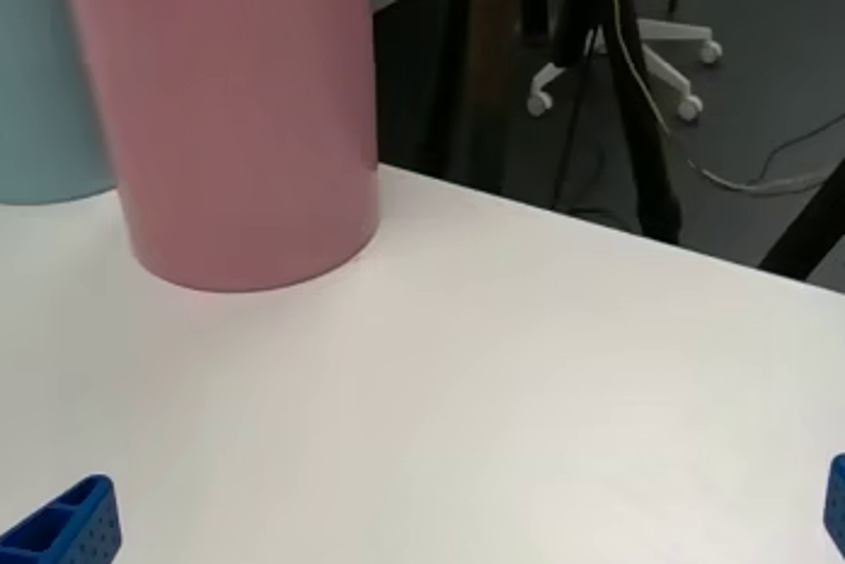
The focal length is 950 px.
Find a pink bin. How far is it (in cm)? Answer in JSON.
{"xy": [223, 10], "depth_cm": 43.1}
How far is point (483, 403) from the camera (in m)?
0.450
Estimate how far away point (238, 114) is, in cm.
46.1
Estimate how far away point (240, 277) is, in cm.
51.5
